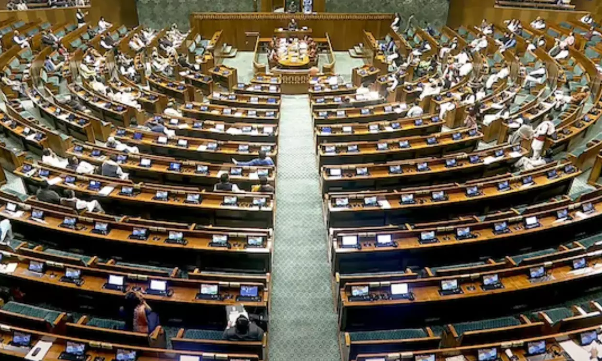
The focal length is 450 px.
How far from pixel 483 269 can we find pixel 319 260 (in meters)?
2.64

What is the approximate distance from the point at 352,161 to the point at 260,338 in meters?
5.21

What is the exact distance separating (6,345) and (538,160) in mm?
9812

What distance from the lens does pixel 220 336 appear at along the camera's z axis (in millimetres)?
6083

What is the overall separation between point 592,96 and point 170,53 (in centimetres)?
1489

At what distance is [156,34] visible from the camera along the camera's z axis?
20062 millimetres

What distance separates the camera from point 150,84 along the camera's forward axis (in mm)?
14960

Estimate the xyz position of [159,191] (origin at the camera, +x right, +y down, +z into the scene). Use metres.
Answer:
(-2.65, 0.21, 8.34)

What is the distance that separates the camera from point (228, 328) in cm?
564

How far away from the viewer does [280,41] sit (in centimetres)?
1841

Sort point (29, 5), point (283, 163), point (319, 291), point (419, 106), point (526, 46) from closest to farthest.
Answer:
point (319, 291) → point (283, 163) → point (419, 106) → point (526, 46) → point (29, 5)

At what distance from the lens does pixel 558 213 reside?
7.53 metres

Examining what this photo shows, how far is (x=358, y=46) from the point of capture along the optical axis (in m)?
20.9

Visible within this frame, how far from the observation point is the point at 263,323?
19.9 feet

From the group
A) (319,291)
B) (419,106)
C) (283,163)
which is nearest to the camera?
(319,291)

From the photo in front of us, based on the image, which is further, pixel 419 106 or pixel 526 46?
pixel 526 46

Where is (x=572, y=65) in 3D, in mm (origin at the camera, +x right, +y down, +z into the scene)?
(9428, -4004, 15692)

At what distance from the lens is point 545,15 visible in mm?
20508

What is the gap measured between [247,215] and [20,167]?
5393mm

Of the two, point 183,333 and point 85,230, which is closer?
point 183,333

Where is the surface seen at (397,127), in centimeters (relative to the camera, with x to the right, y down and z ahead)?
(239, -132, 1110)

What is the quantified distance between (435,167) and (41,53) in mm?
14079

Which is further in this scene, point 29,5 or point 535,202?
point 29,5
